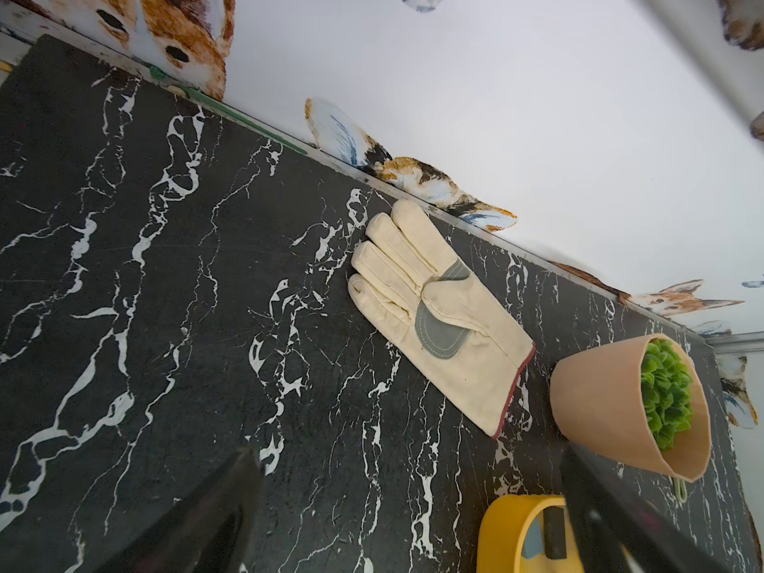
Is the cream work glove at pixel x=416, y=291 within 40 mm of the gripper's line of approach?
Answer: no
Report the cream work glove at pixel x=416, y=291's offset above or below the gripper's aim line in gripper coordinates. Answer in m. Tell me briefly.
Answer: You'd move 0.078 m down.
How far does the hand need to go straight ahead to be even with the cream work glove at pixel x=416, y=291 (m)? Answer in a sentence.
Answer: The approach depth from the fingertips to the cream work glove at pixel x=416, y=291 is about 0.240 m.
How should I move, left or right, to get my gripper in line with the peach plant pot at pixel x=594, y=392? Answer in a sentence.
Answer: From the hand's current position, the peach plant pot at pixel x=594, y=392 is to the right.
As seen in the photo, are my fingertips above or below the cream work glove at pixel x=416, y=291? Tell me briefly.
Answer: The fingertips appear below the cream work glove at pixel x=416, y=291 in the photo.
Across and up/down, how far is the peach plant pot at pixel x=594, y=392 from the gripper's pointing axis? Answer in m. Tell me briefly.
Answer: Go 0.199 m right and 0.175 m down.
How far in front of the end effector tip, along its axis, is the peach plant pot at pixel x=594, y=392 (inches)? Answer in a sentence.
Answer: For the fingertips to be even with the peach plant pot at pixel x=594, y=392, the arm must advance 7.9 in.
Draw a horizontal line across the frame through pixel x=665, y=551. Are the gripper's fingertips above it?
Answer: Yes.
